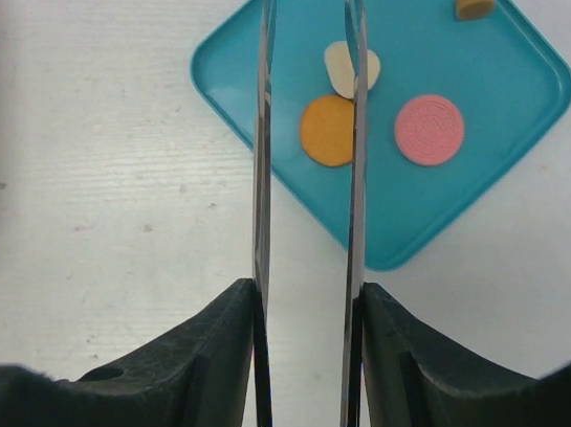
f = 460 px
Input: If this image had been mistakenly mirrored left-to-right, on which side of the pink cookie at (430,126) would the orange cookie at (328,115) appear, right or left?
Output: Right.
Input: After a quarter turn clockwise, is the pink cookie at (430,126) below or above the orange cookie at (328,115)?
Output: Below.
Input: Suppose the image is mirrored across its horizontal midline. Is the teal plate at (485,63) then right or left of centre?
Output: Right.
